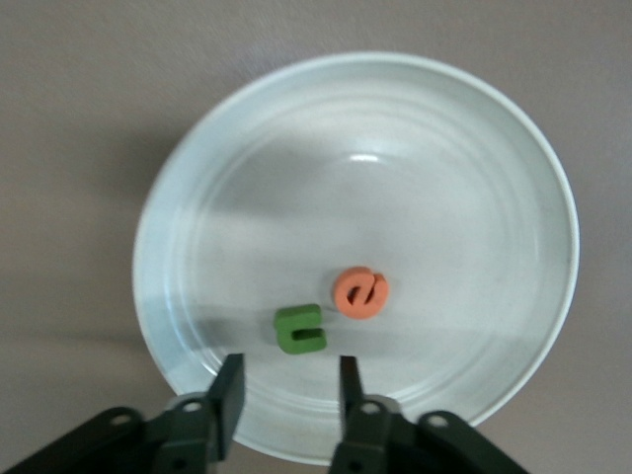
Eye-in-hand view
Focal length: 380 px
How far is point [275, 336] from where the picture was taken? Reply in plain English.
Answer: Point [275, 336] appears at a camera distance of 19.5 centimeters.
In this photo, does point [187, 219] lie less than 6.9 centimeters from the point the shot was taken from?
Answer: no
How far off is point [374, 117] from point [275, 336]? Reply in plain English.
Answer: The actual distance between point [275, 336] and point [374, 117] is close to 11.6 centimeters.
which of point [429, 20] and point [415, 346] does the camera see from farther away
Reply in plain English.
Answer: Measured from the camera, the farther of point [429, 20] and point [415, 346] is point [415, 346].
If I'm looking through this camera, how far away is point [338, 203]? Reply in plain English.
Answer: As far as I can tell, point [338, 203] is 17.8 centimeters from the camera.
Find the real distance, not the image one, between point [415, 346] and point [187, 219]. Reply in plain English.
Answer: The estimated distance from point [187, 219] to point [415, 346] is 13.2 centimeters.
